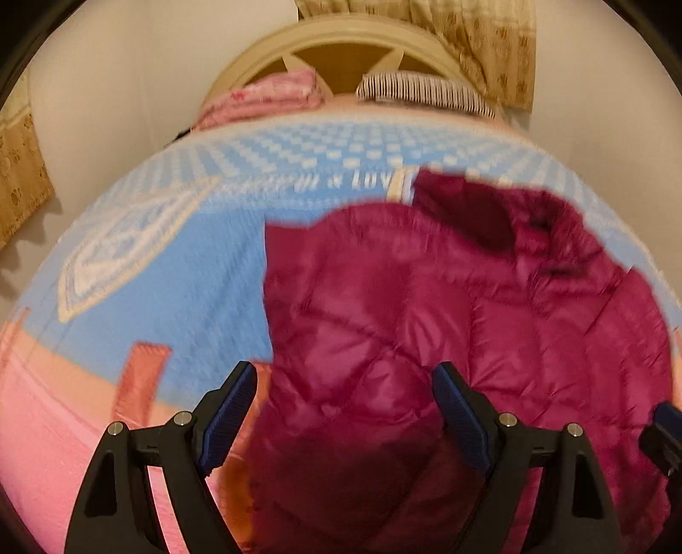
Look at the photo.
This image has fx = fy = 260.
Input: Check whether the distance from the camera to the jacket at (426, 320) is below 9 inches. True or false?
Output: true
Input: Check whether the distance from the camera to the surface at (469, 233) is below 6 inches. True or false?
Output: false
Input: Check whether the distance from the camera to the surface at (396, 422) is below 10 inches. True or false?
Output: true
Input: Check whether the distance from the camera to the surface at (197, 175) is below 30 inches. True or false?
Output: true
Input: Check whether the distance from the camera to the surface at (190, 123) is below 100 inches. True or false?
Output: true
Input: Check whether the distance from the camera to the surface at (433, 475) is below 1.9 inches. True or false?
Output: false
